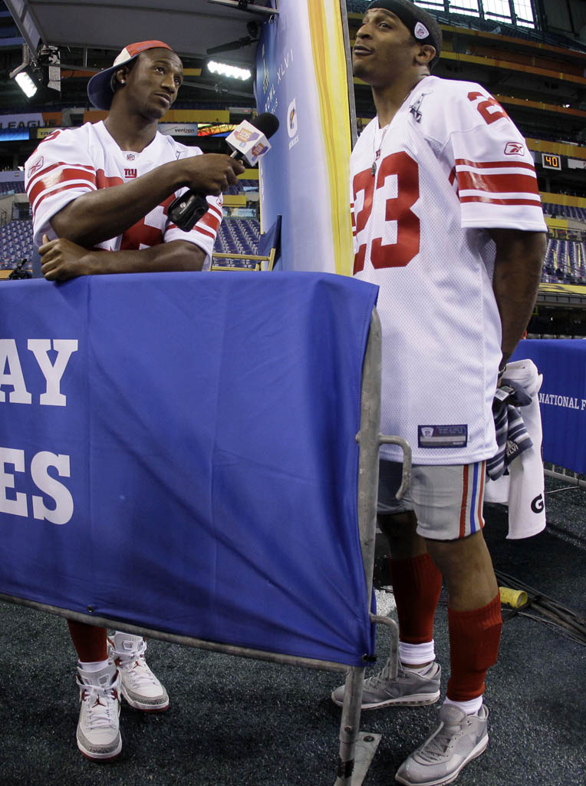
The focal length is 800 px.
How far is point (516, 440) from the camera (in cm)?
198.8
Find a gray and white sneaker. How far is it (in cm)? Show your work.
Location: (397, 688)
Opposite edges: (331, 698), (439, 681)
Apparent size = √((439 - 331)² + (698 - 681)²) = 109 px
Real size ≈ 28.4 cm
Depth = focal length × real size / apparent size = 800 × 28.4 / 109 = 208.4 cm
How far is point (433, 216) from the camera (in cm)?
180.4
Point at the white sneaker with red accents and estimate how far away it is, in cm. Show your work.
Location: (99, 713)
Opposite edges: (99, 760), (100, 668)
Apparent size = √((100 - 99)² + (760 - 668)²) = 92 px
Real size ≈ 21.5 cm
Depth = focal length × real size / apparent size = 800 × 21.5 / 92 = 187.0 cm
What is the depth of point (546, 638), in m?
2.438
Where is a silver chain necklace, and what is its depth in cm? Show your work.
Location: (384, 134)
Opposite edges: (370, 173), (419, 80)
Apparent size = √((419 - 370)² + (173 - 80)²) = 105 px
Real size ≈ 26.0 cm
Depth = focal length × real size / apparent size = 800 × 26.0 / 105 = 198.1 cm
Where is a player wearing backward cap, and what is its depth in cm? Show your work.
Location: (119, 233)
Opposite edges: (107, 756), (130, 46)
Apparent size = √((130 - 107)² + (756 - 46)²) = 710 px
Real size ≈ 175.4 cm
Depth = focal length × real size / apparent size = 800 × 175.4 / 710 = 197.6 cm
